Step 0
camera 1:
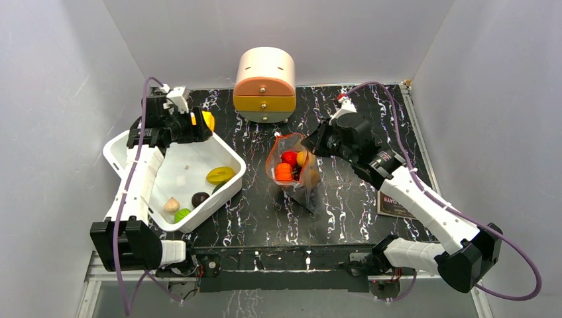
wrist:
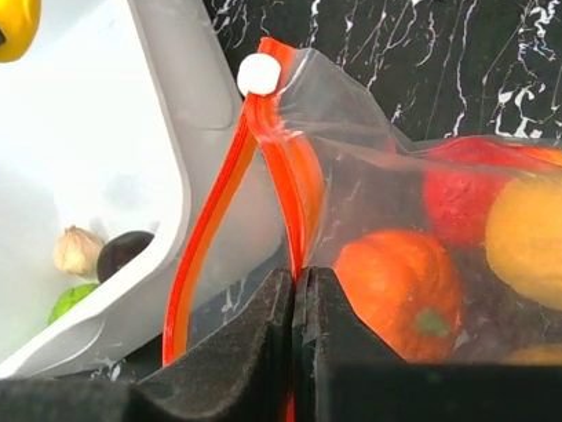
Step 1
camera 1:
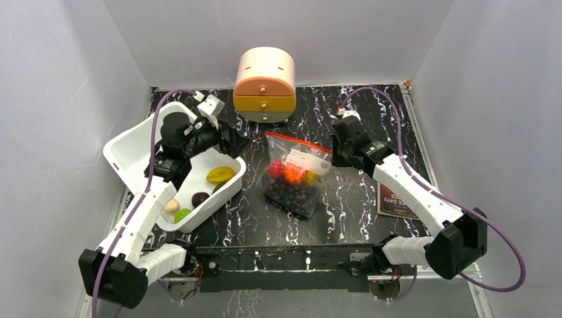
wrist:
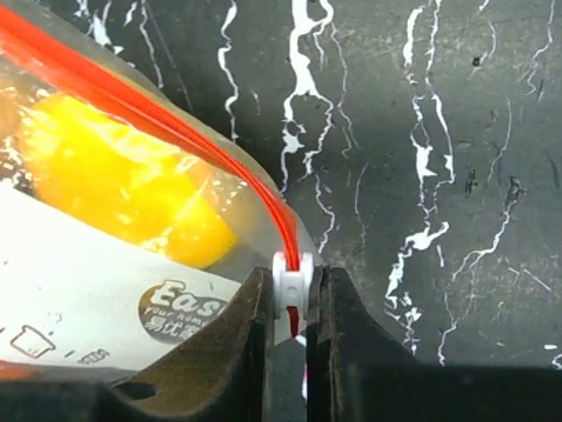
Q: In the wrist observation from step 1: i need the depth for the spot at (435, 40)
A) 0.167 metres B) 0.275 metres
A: B
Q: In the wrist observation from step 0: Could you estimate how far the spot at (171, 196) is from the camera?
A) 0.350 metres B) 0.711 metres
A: A
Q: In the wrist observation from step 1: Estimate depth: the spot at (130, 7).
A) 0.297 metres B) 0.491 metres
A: A
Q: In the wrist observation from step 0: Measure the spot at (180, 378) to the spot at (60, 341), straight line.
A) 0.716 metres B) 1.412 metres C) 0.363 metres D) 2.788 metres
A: C
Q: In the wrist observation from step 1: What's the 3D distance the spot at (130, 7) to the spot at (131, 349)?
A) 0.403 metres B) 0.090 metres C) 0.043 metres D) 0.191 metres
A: D
